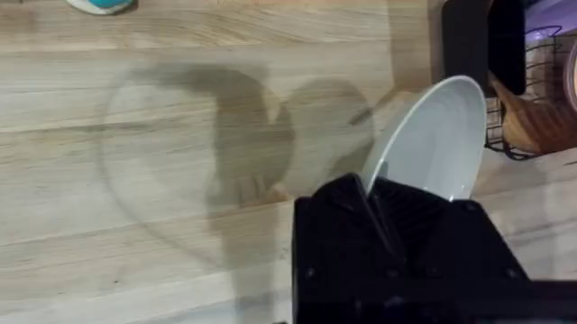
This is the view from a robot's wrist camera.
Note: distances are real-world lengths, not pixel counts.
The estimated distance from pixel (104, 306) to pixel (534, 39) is 0.799 m.
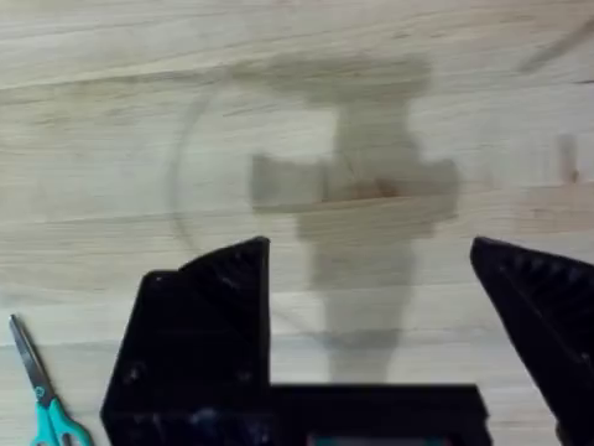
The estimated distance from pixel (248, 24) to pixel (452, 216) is 0.268 m.
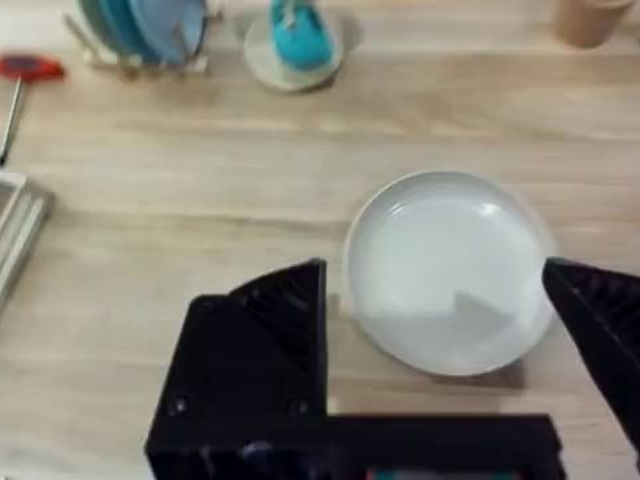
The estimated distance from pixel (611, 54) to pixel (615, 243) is 0.196 m.
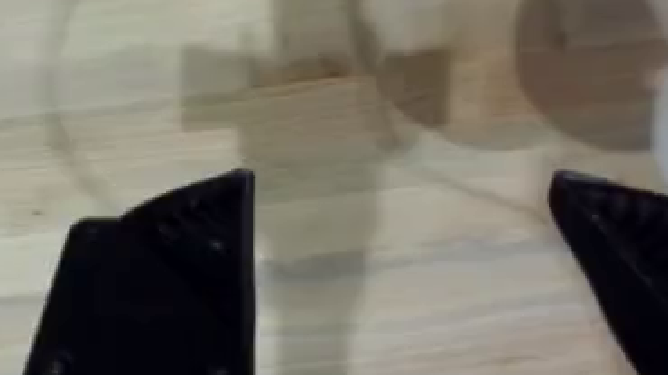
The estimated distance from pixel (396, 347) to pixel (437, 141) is 0.173 m.
